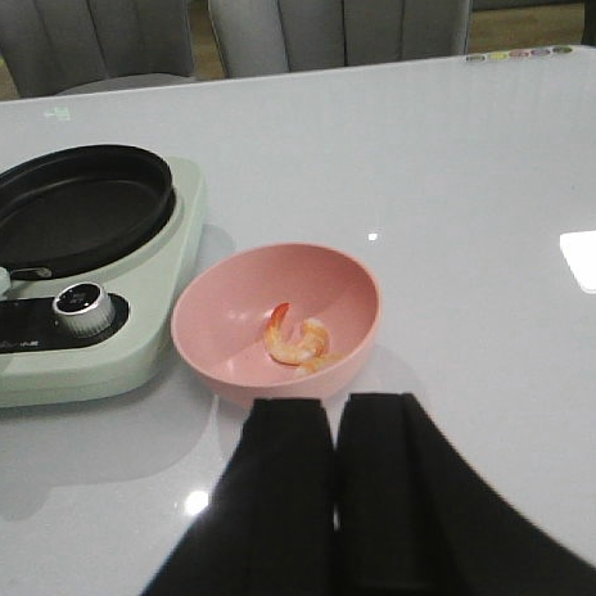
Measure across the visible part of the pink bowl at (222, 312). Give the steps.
Real span ~ 12.7 cm
Edge pixels: (173, 336), (379, 311)
Apparent span = sqrt((379 - 173)**2 + (336 - 311)**2) = 208 px
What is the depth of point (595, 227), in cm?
52.3
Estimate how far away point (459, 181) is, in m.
0.60
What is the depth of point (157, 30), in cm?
160.6
